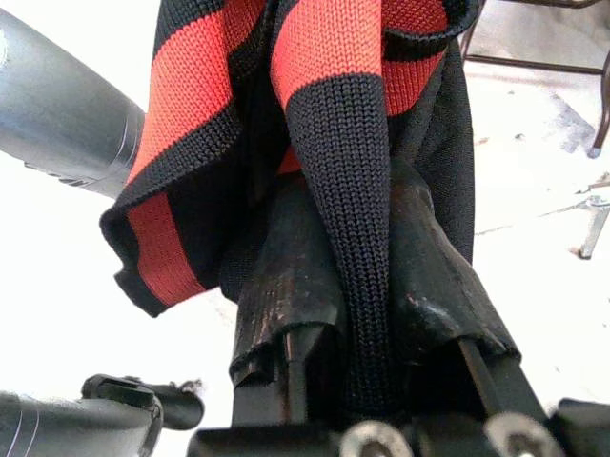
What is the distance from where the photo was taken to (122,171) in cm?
27.1

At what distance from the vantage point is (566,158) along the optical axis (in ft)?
3.30

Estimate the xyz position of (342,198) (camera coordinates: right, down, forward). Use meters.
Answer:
(0.006, -0.004, 0.058)

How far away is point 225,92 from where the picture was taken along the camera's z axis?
2.70 inches

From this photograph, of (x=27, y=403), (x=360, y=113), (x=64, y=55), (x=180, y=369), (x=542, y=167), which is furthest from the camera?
(x=542, y=167)

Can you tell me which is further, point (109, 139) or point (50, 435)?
point (50, 435)

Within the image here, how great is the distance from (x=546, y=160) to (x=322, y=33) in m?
1.13

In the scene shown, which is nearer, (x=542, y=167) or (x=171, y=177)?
(x=171, y=177)

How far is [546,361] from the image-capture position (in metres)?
0.81

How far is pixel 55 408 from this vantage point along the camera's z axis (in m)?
0.31

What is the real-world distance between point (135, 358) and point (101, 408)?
1.194ft

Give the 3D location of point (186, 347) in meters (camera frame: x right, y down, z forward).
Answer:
(-0.220, 0.229, 0.708)

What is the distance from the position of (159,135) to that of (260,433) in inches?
2.07

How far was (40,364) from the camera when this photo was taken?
26.82 inches

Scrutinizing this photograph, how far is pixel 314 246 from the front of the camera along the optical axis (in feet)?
0.19

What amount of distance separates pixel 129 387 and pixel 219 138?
1.446 ft

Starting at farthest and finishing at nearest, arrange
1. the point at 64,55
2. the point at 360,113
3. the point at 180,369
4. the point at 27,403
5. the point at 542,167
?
the point at 542,167
the point at 180,369
the point at 27,403
the point at 64,55
the point at 360,113

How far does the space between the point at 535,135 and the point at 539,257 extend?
1.126ft

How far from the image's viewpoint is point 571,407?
61mm

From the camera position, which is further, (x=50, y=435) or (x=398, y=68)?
(x=50, y=435)

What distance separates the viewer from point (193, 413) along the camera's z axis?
0.64 metres

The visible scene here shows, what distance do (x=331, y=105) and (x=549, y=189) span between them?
3.584 feet

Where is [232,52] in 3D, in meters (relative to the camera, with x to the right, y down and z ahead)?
(-0.014, -0.032, 0.073)
